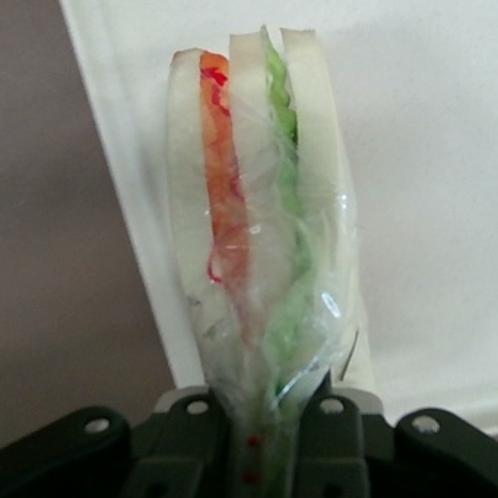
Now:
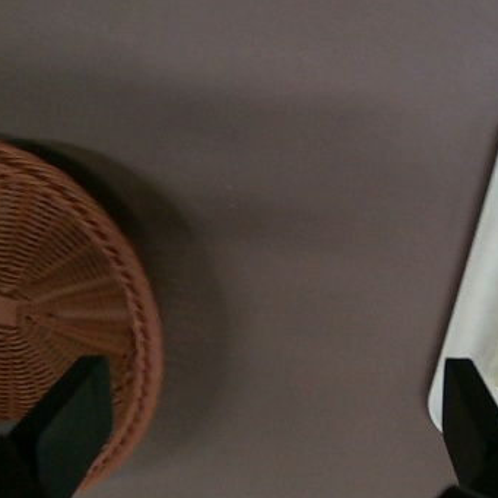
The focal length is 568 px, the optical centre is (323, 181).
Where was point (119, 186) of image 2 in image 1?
out of view
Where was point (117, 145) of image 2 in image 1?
out of view
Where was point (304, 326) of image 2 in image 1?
out of view
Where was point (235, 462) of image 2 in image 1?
out of view
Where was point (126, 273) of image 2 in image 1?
out of view
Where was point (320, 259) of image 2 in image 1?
out of view
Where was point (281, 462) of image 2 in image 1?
out of view
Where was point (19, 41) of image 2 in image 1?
out of view
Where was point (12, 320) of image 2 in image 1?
out of view
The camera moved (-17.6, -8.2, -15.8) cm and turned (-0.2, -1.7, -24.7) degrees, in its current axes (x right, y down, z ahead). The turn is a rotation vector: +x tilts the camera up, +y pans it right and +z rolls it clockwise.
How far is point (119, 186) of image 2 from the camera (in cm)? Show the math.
Match in image 1: out of view, so can't triangulate
Estimated depth ≈ 43.5 cm
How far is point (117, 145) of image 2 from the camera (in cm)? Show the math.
Match in image 1: out of view, so can't triangulate
Estimated depth ≈ 42.8 cm
